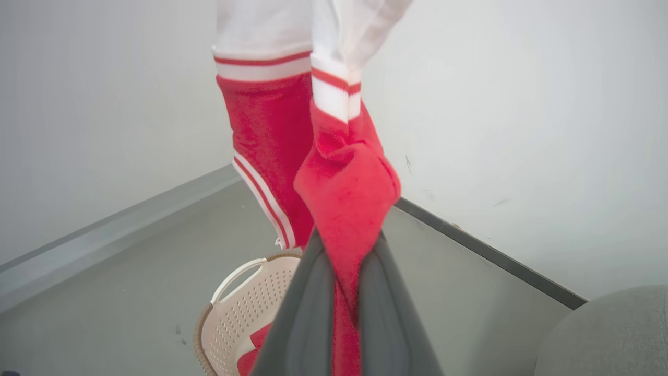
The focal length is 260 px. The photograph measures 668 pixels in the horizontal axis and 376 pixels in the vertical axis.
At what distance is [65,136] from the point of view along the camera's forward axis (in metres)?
0.56

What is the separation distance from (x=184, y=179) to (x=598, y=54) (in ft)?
3.27

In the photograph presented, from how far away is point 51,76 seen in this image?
1.633ft

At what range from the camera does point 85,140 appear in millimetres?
587

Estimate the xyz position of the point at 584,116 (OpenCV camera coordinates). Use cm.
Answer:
(46.3, -13.0, 46.9)

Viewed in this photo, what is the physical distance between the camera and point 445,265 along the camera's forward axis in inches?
28.10

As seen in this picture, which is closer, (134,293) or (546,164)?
(546,164)

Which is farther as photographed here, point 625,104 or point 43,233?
point 43,233

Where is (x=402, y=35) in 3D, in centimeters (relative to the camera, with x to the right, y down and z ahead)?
(16.6, -37.3, 64.0)

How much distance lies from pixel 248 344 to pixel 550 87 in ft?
2.55

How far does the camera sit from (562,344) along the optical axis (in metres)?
0.39

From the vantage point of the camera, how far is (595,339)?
33.7cm

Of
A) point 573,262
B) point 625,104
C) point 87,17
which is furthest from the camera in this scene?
point 573,262

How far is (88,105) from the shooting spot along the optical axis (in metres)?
0.56

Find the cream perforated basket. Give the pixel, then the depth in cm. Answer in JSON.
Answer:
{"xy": [234, 318], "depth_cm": 50.1}

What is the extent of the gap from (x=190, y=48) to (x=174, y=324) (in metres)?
0.66

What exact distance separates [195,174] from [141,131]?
0.634 feet

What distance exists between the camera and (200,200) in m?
0.86
